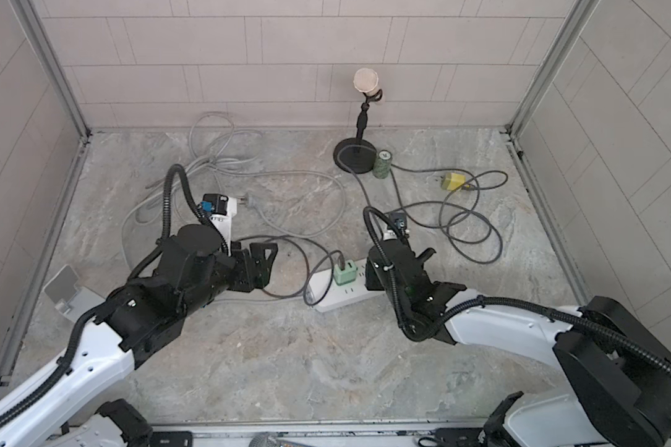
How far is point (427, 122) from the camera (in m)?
1.240
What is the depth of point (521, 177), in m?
1.129
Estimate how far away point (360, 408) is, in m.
0.790
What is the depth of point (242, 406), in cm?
79.0
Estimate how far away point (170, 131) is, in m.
1.196
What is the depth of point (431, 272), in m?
0.957
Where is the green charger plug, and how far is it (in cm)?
(349, 274), 87.3 cm
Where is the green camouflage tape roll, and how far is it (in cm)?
(382, 162), 107.0 cm
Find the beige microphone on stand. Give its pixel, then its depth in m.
(355, 154), 1.140 m
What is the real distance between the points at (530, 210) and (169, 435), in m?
0.887
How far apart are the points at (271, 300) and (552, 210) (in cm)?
71.8
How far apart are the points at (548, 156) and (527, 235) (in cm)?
22.3
